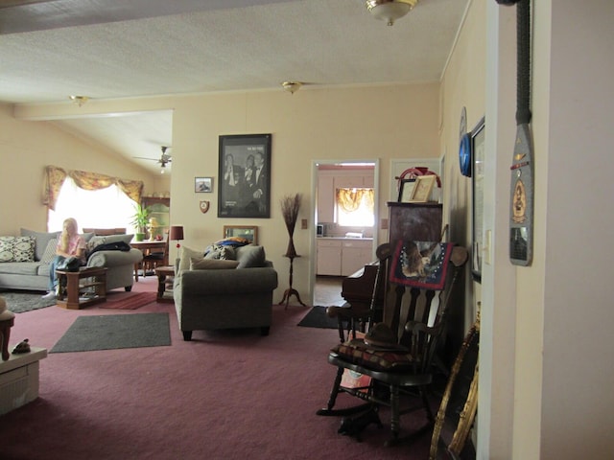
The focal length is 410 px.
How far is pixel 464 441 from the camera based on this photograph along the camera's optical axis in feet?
6.06

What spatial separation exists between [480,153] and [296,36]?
2379 millimetres

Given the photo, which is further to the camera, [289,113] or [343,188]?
[343,188]

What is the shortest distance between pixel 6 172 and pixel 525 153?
7815mm

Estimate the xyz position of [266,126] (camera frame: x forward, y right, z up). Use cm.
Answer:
(578, -58, 147)

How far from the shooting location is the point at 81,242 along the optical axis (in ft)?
18.5

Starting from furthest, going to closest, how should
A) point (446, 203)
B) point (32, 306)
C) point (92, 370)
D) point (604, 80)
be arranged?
point (32, 306) → point (446, 203) → point (92, 370) → point (604, 80)

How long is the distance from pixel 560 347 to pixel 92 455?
209 centimetres

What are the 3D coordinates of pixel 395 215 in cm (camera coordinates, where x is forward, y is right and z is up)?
(297, 65, 11)

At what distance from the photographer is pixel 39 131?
7.27 metres

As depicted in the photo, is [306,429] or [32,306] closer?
[306,429]

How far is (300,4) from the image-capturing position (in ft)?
11.0

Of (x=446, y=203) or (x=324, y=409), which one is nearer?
(x=324, y=409)

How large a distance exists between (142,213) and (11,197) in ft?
8.71

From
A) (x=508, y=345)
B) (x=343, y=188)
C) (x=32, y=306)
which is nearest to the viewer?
(x=508, y=345)

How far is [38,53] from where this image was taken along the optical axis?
15.0 feet

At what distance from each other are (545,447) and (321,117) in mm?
4938

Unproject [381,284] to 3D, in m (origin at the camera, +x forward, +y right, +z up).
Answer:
(2.92, 0.53, -0.39)

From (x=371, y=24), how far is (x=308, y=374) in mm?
3062

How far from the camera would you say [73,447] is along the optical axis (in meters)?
2.06

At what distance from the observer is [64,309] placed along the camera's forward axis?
520 cm

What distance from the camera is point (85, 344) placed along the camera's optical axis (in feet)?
12.3

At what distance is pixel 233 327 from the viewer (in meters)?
4.01
